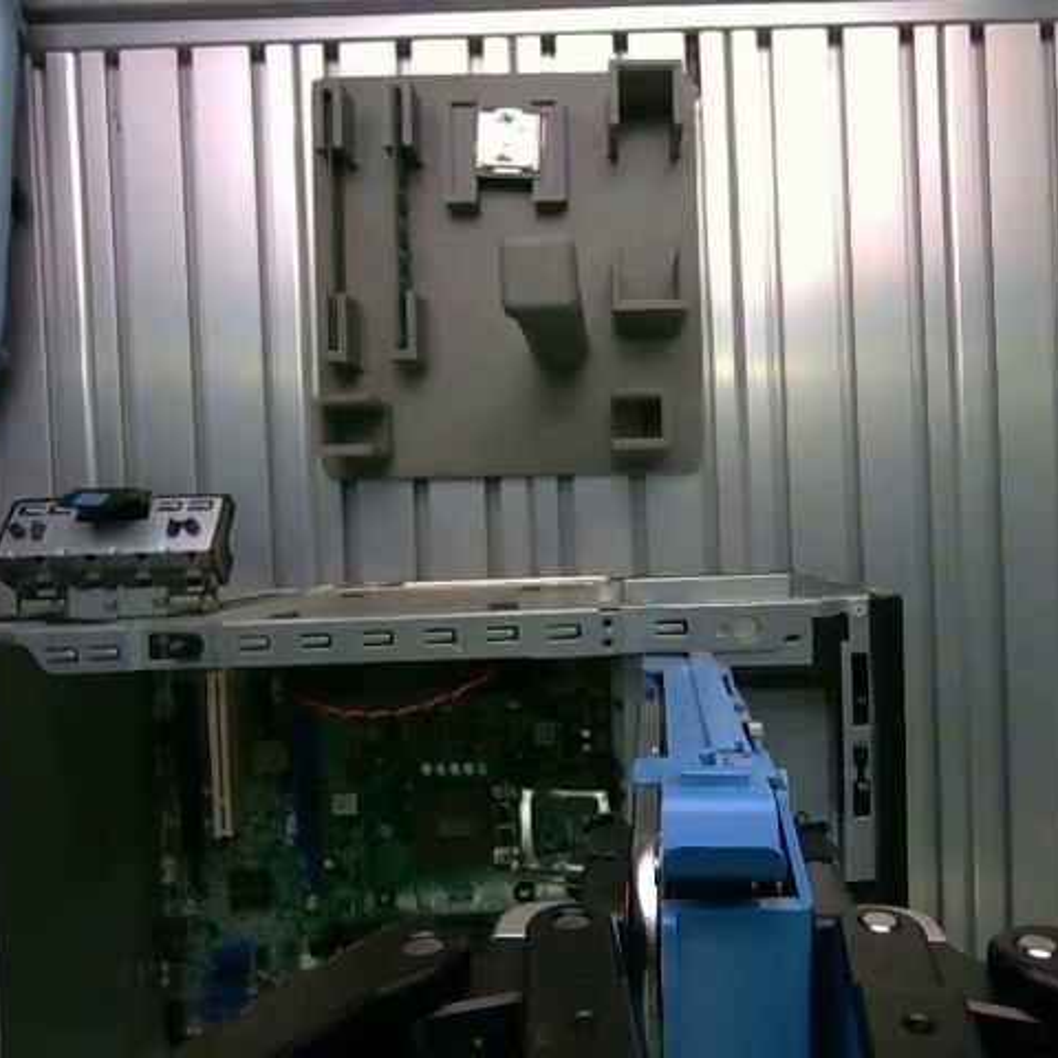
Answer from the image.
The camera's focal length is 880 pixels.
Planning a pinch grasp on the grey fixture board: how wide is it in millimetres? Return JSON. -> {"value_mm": 201}
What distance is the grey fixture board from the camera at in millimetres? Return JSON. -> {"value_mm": 471}
